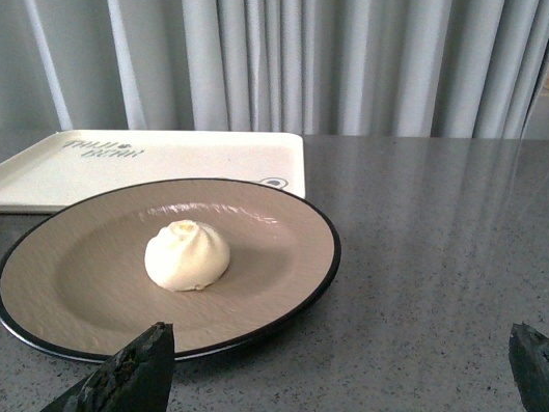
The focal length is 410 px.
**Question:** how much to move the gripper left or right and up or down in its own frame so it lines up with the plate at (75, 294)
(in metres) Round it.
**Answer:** You'd move 0.15 m left and 0.09 m down.

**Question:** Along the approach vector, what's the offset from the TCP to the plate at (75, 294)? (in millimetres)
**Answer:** 137 mm forward.

